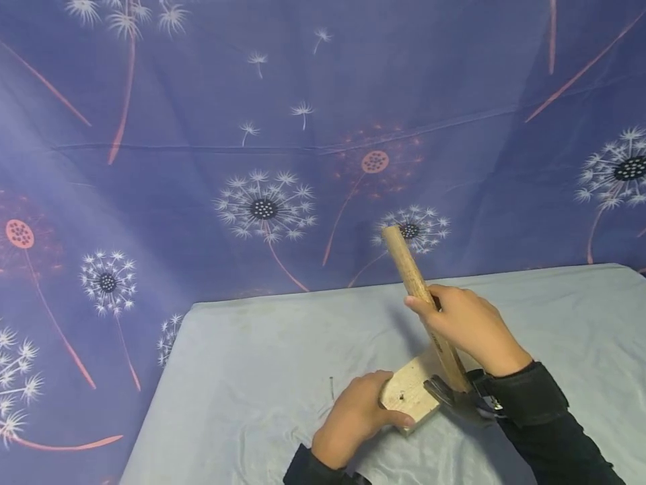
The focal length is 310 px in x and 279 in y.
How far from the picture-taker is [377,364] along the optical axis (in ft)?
1.884

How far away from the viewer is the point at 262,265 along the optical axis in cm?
65.2

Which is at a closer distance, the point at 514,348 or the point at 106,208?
the point at 514,348

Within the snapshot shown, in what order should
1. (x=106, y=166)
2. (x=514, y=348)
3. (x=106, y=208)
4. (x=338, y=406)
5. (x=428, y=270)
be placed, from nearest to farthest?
(x=514, y=348) → (x=338, y=406) → (x=106, y=166) → (x=106, y=208) → (x=428, y=270)

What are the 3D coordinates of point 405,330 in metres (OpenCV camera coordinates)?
(0.160, 0.192, 0.617)

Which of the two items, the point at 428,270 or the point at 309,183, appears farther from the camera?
the point at 428,270

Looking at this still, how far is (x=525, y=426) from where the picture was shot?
324 mm

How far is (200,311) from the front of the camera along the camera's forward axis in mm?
740

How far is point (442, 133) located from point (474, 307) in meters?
0.269

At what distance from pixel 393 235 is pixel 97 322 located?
1.583 ft

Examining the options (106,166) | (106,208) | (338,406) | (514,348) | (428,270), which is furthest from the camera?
(428,270)

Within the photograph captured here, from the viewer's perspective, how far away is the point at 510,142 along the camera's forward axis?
47.7 centimetres

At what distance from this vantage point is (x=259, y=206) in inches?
21.08

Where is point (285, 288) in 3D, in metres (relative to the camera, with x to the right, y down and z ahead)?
(-0.087, 0.117, 0.716)

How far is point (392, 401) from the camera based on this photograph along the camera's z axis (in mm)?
485

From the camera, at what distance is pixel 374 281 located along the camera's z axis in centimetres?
69.8

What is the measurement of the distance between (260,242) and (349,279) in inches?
8.70

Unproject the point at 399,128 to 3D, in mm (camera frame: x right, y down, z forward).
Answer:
(105, -176, 441)

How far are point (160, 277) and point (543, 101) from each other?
0.734 m

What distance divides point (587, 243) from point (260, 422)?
73.0 cm

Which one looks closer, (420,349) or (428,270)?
(420,349)

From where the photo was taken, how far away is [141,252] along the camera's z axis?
0.597 m

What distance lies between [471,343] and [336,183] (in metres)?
0.310
